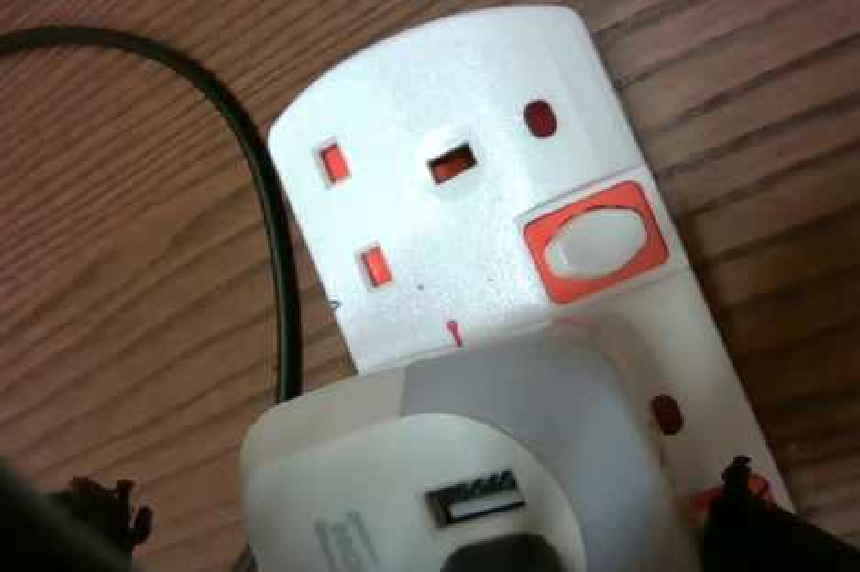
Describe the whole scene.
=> A white power strip with orange-red accents lies on a brown wood-grain surface, with a white adapter with a USB port plugged into it. A dark cable curves along the left side. Dark, ragged-edged shapes show at the lower corners of the view.
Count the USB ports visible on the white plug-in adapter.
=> There is one USB port visible on the adapter.
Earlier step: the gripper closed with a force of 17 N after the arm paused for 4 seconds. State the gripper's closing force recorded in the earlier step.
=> 17 N
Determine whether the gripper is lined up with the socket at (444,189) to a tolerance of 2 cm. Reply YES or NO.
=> NO
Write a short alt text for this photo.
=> A white adapter plugged into a white power strip on a wood-grain surface, with a dark cable beside it.
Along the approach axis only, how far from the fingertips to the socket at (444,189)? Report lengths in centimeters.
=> 3.5 cm
